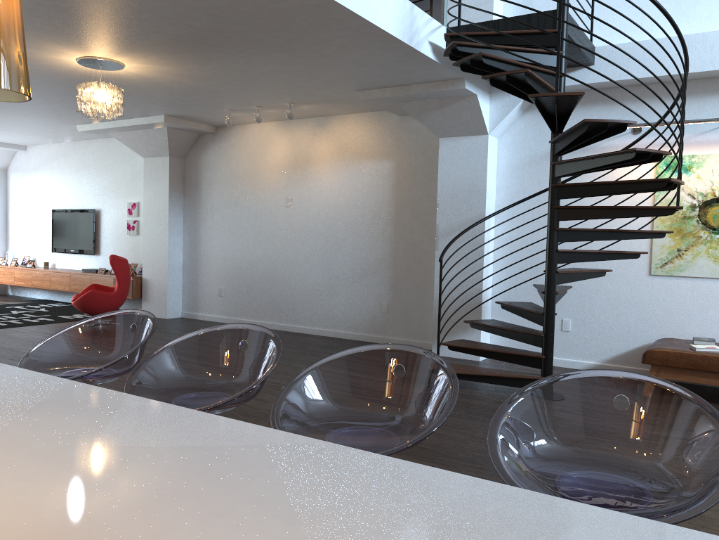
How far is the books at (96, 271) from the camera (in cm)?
1101.1
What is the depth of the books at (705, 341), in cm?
589.5
